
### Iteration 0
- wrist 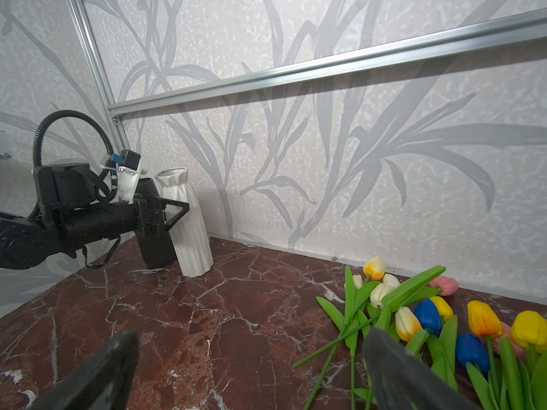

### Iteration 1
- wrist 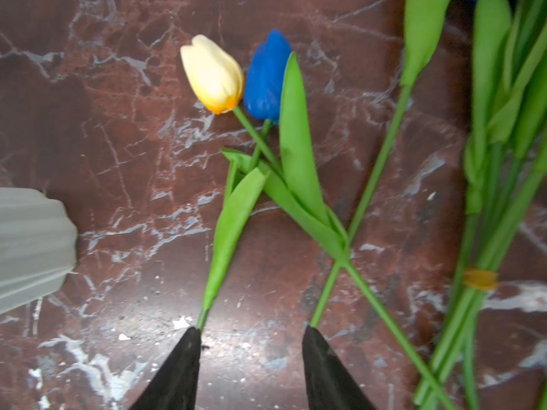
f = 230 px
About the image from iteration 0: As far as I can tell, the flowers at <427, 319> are 0.375 meters from the camera.

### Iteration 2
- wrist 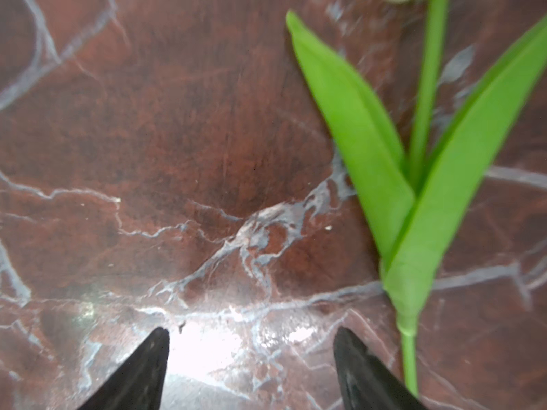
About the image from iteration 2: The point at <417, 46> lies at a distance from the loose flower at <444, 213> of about 0.058 meters.
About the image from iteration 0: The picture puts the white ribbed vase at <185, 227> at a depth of 0.502 meters.
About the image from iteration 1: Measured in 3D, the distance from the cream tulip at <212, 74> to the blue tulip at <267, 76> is 0.033 meters.
